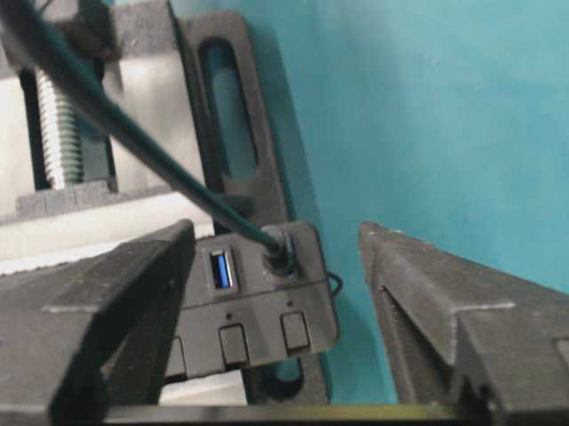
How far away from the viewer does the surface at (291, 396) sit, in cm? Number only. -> 23.7
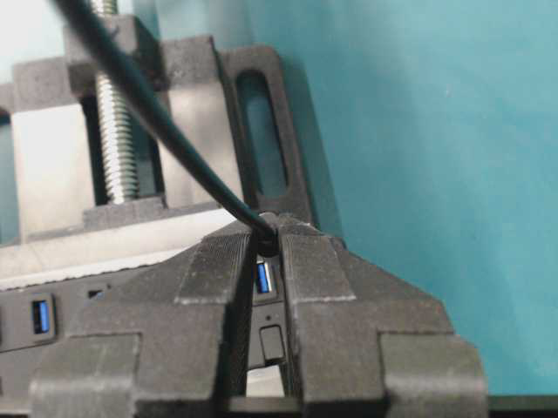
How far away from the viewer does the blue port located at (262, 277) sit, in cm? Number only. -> 22.4
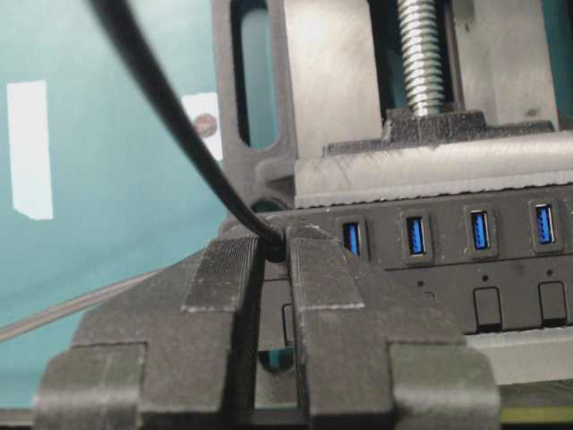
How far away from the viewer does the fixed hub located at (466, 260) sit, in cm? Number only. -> 17.5
